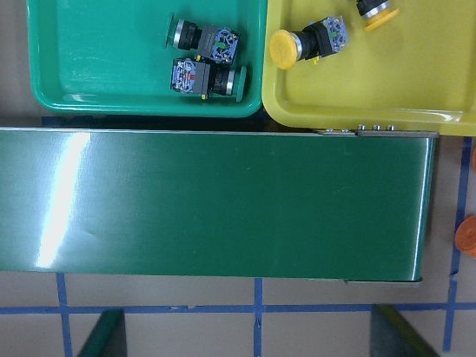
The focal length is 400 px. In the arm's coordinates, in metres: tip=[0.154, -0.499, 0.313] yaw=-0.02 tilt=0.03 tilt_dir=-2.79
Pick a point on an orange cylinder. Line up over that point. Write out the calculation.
Orange cylinder: pixel (472, 235)
Going straight down, the gripper lands at: (234, 198)
Offset right in the image ≈ 0.276 m
Offset up in the image ≈ -0.061 m
Image right, in the arm's axes = (cos(yaw), sin(yaw)) = (cos(-0.02), sin(-0.02)) = (1.000, -0.020)
Image up, in the arm's axes = (-sin(yaw), cos(yaw)) = (0.020, 1.000)
Move = offset right × image right + offset up × image up = 0.276 × (1.000, -0.020) + (-0.061) × (0.020, 1.000) = (0.275, -0.067) m
Target = tip + move = (0.154, -0.499) + (0.275, -0.067) = (0.429, -0.566) m
Length of the move = √(0.275² + (-0.067)²) = 0.283 m
Lined up already (within 0.02 m)? 0.283 ≥ 0.02, so no
